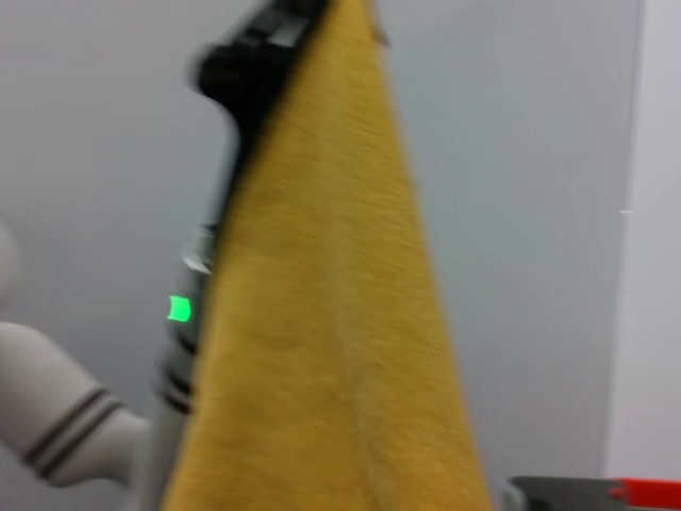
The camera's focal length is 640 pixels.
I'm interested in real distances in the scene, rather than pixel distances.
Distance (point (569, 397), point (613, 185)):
28 cm
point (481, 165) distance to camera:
80 cm
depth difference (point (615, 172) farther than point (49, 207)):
15 cm
